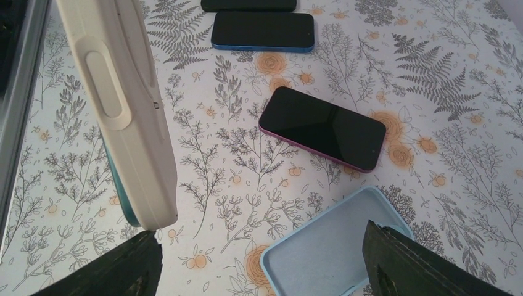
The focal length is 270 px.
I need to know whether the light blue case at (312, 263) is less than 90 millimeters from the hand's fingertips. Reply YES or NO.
NO

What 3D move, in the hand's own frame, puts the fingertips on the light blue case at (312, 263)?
Right: 0.05 meters, down: 0.15 meters and forward: 0.12 meters.

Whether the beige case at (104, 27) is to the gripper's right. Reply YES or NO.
NO

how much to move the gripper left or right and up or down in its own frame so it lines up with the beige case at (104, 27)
Left: 0.05 meters and up: 0.07 meters.

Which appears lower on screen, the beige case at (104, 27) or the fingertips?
The fingertips.

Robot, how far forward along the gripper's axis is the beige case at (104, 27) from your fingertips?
Roughly 0.01 meters.

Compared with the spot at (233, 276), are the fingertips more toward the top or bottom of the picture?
Top.

